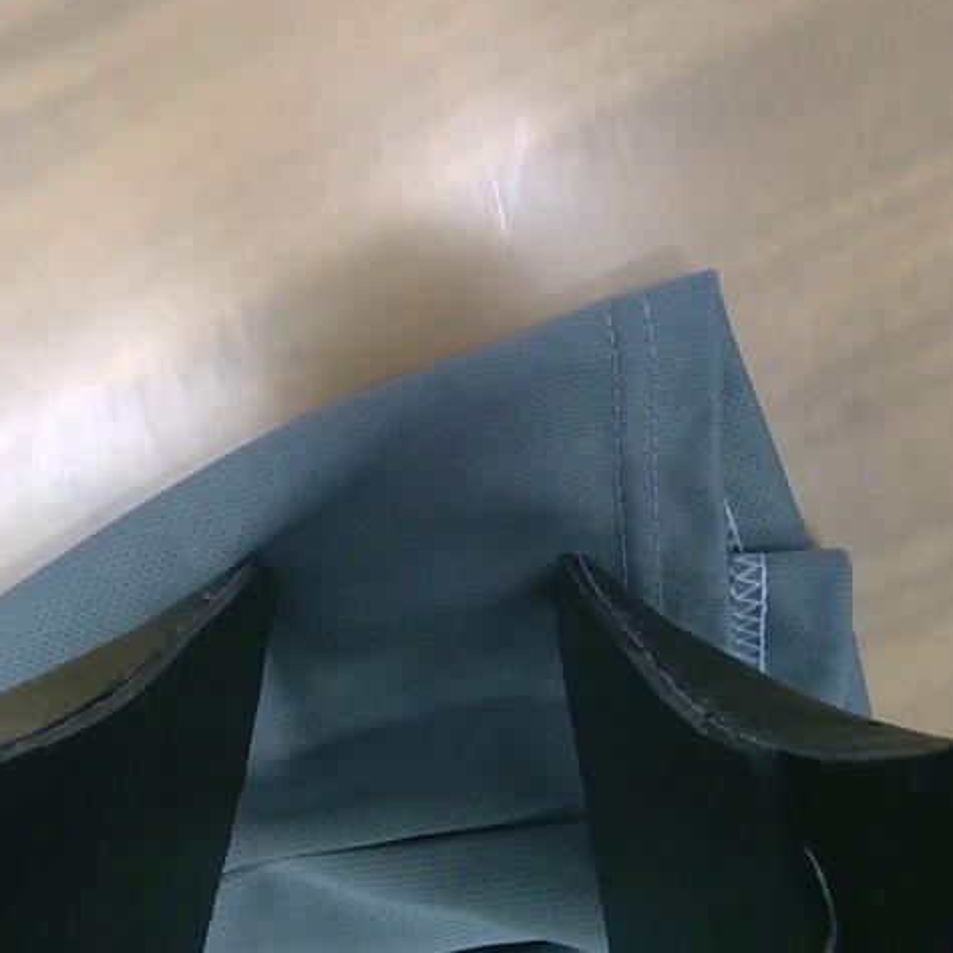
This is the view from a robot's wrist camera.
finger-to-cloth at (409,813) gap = 0.045 m
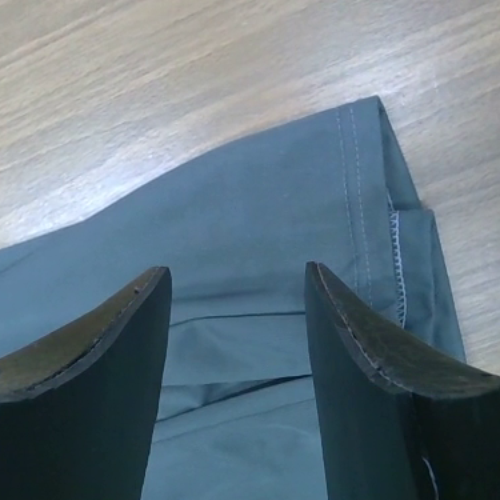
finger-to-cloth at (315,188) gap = 0.106 m
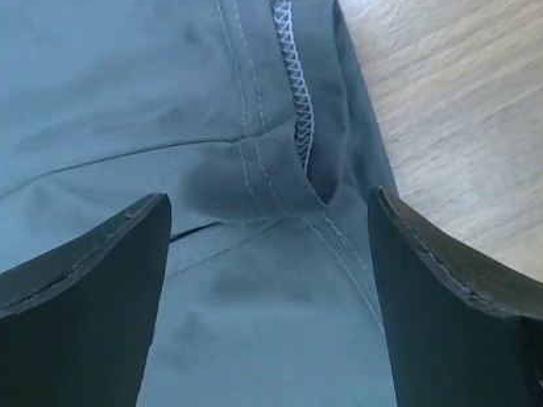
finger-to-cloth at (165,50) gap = 0.074 m
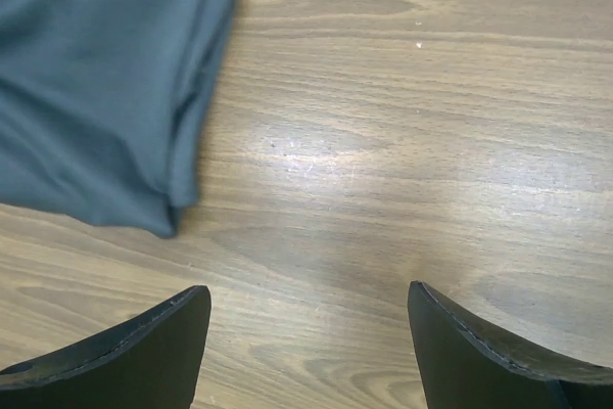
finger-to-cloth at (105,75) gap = 0.206 m
